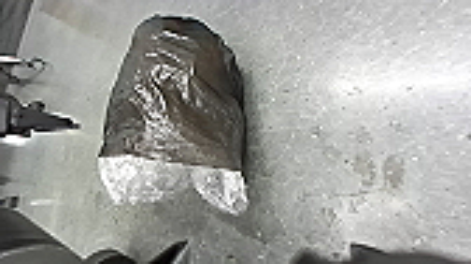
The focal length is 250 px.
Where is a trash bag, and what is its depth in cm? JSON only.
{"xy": [172, 150], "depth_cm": 38.5}
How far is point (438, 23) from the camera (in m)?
0.371
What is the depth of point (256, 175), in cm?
49.8
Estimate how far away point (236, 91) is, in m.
0.503
